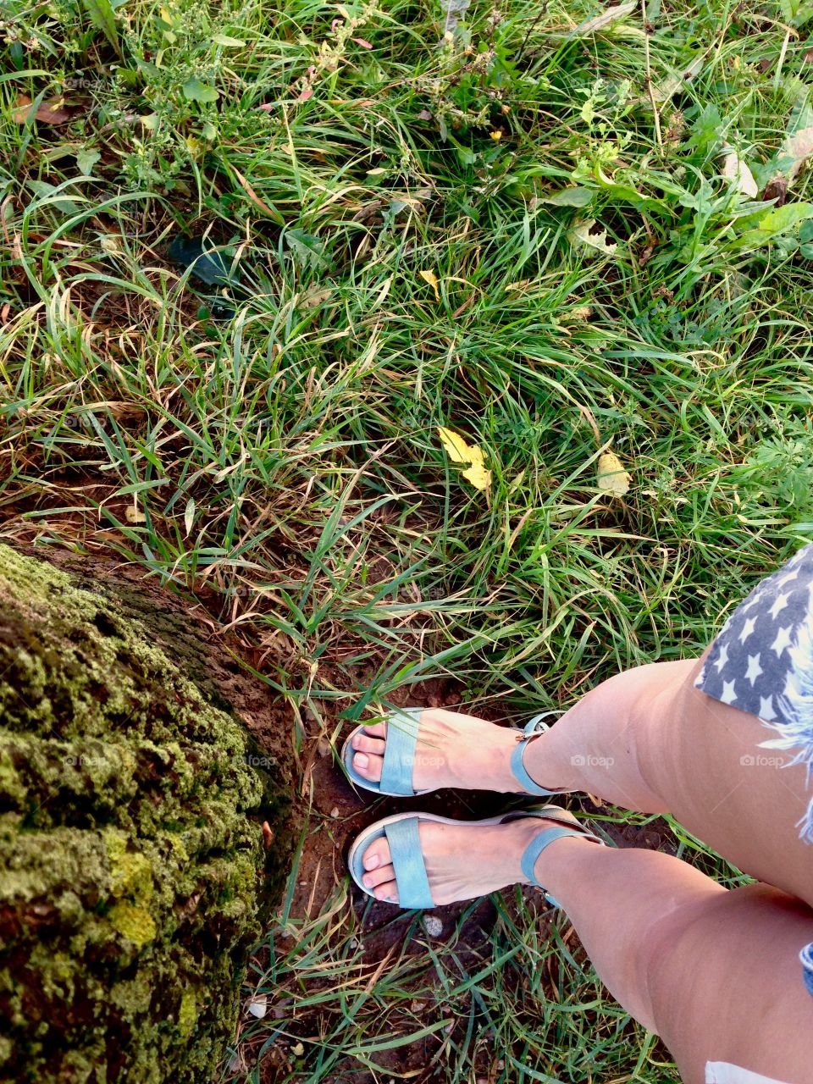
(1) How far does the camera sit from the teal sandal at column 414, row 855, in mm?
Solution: About 829 mm.
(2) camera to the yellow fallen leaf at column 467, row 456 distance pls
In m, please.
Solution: About 0.847 m.
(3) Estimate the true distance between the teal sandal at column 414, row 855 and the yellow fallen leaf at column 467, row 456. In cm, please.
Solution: About 38.6 cm.
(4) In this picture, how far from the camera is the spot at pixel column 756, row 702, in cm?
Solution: About 55.2 cm.
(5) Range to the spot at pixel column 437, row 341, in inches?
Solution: About 33.9 in.
